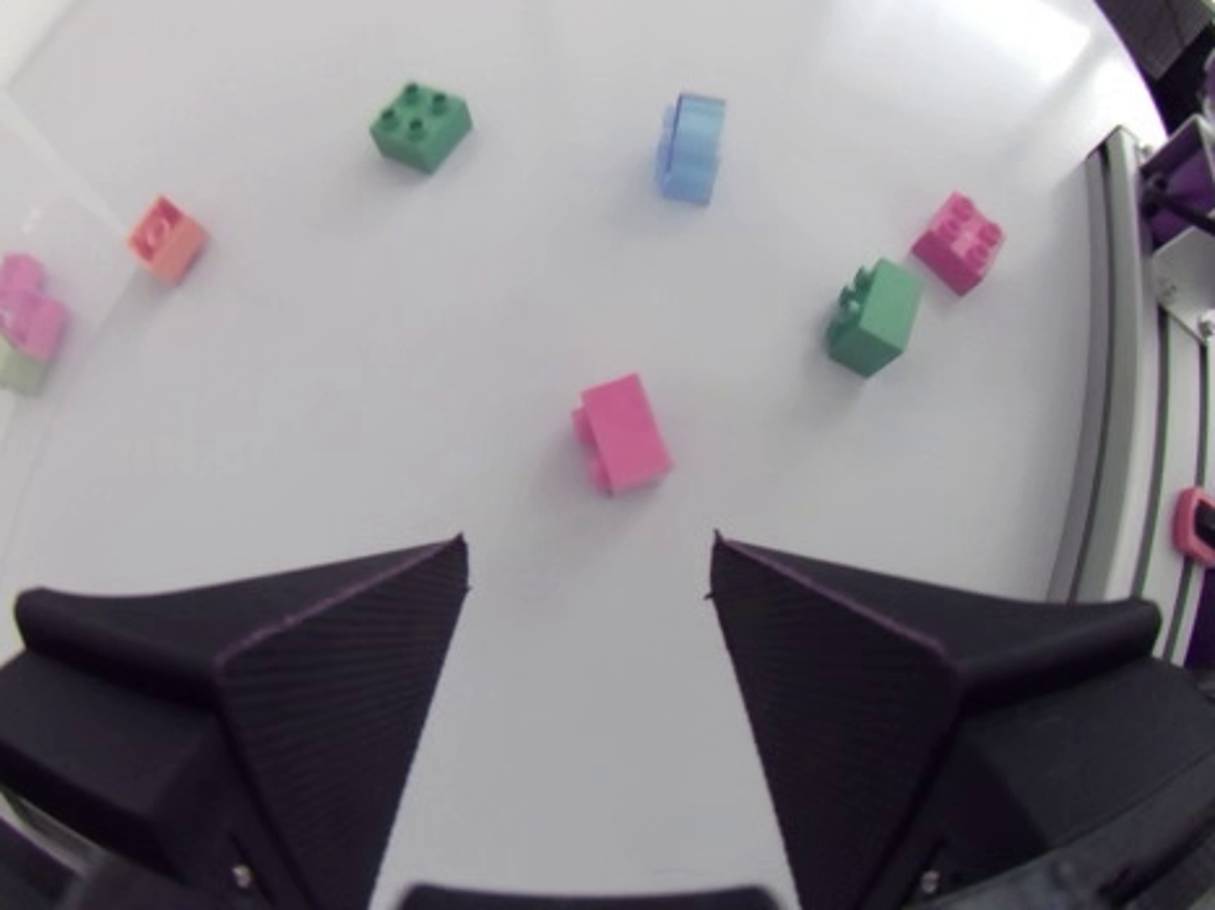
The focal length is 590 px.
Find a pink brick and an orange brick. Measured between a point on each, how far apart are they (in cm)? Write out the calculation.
Pink brick: pixel (623, 430), depth ≈ 17.6 cm
Orange brick: pixel (165, 235), depth ≈ 21.4 cm
Difference in the image plane ≈ 22.2 cm
Depth difference = 21.4 - 17.6 = 3.8 cm
Total distance = √(difference in the image plane² + depth difference²) = √(22.2² + 3.8²) = 22.5 cm
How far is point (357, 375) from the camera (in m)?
0.215
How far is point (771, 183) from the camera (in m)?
0.232
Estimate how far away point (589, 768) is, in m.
0.178
